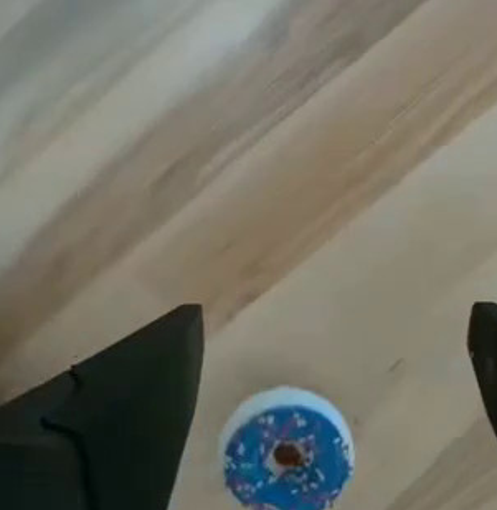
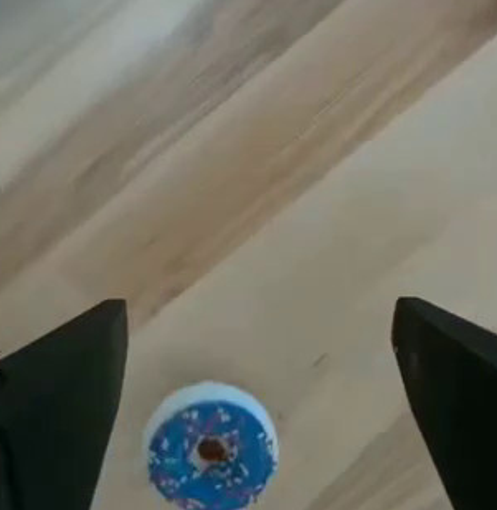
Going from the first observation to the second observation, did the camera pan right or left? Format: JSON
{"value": "right"}

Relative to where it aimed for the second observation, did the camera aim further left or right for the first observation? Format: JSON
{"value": "left"}

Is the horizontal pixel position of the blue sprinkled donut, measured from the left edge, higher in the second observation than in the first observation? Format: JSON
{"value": "no"}

